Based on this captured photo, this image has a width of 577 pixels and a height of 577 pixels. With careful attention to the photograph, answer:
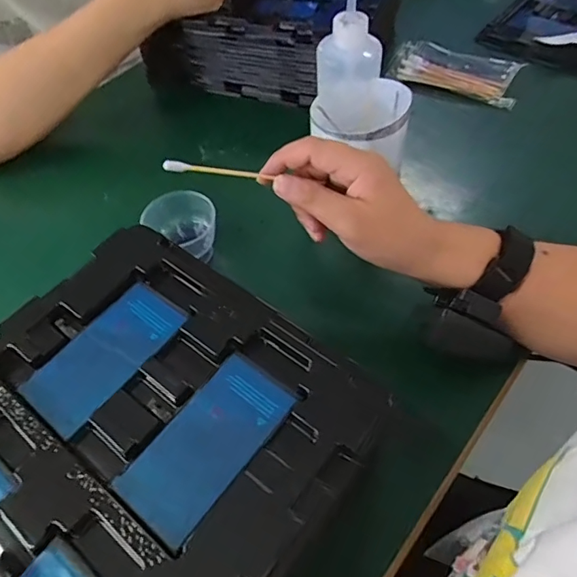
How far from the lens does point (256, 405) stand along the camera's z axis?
0.879 ft

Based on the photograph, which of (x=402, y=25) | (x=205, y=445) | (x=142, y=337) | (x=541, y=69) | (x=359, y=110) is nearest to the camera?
(x=205, y=445)

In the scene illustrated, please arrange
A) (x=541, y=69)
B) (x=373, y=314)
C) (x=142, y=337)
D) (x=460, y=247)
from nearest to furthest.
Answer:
(x=142, y=337), (x=460, y=247), (x=373, y=314), (x=541, y=69)

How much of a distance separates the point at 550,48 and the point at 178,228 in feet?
1.652

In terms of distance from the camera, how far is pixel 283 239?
46.2 cm

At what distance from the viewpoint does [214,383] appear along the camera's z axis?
10.92 inches

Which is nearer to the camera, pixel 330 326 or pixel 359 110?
pixel 330 326

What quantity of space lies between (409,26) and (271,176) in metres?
0.587

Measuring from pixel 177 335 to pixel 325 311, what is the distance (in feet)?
0.532

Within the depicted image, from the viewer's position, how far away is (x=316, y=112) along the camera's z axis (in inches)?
17.67

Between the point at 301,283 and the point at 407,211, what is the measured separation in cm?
14.4

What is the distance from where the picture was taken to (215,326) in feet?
0.989

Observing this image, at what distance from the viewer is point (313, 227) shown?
35.0 cm

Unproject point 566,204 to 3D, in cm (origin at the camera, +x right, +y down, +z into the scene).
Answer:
(43.1, -13.1, 75.3)

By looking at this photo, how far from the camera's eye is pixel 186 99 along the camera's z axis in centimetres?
62.6

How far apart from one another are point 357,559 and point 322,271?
0.737ft

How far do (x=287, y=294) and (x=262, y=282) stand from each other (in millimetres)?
33

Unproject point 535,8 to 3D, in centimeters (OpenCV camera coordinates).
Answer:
(34.3, -38.9, 67.3)

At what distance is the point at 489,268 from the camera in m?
0.340

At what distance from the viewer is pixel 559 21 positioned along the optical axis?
2.105 feet

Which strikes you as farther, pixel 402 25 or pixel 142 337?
pixel 402 25

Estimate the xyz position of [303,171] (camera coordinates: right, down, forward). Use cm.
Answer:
(1.0, -8.2, 34.1)

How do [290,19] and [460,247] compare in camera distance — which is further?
[290,19]
